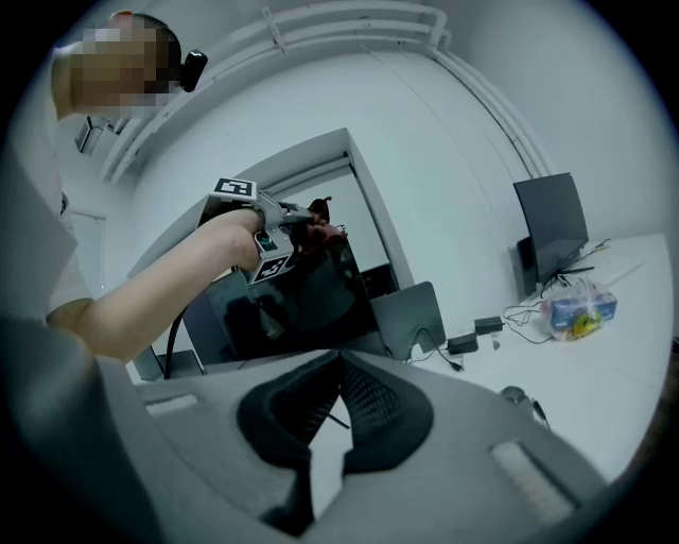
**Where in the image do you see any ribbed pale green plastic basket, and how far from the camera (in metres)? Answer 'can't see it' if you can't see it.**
can't see it

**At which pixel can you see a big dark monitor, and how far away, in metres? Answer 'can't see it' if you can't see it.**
301,299, 0.355 metres

